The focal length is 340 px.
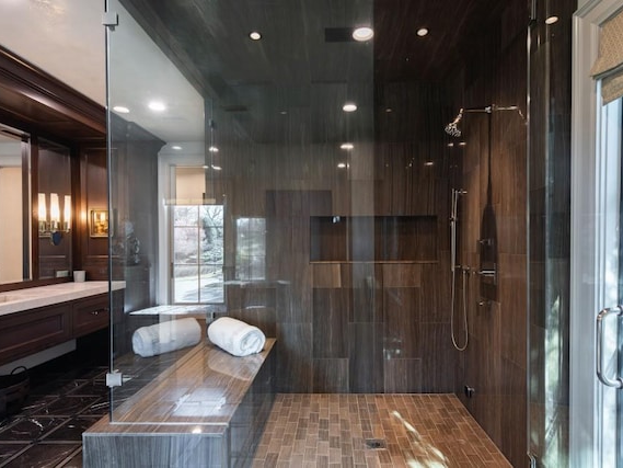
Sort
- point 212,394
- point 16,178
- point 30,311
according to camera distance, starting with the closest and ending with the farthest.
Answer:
point 212,394 → point 30,311 → point 16,178

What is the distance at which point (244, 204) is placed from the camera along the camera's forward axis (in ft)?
9.80

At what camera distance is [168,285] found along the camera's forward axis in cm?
265

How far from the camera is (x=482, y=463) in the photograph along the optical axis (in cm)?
210

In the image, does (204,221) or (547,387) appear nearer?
(547,387)

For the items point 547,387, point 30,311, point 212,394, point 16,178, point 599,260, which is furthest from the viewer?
point 16,178

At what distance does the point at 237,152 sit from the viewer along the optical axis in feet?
9.70

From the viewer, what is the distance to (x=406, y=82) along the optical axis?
291cm

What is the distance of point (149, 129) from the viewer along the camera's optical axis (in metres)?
2.51

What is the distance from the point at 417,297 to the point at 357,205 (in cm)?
97

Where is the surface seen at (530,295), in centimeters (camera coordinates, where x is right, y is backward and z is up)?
(115, -181, -32)

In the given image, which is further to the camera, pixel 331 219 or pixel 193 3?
pixel 331 219

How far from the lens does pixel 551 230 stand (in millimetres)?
1667

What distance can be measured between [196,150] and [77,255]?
212 cm

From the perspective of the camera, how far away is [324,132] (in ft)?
9.75

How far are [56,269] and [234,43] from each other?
2.93m

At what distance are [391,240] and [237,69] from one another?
6.41 feet

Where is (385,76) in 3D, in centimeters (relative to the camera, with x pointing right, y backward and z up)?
(61, -282, 129)

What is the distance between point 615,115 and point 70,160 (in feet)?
14.6

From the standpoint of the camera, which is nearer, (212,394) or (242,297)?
(212,394)

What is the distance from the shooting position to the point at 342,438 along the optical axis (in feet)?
7.67

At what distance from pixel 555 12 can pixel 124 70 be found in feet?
7.85

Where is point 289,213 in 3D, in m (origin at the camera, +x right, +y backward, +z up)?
(-0.19, -3.03, 0.18)
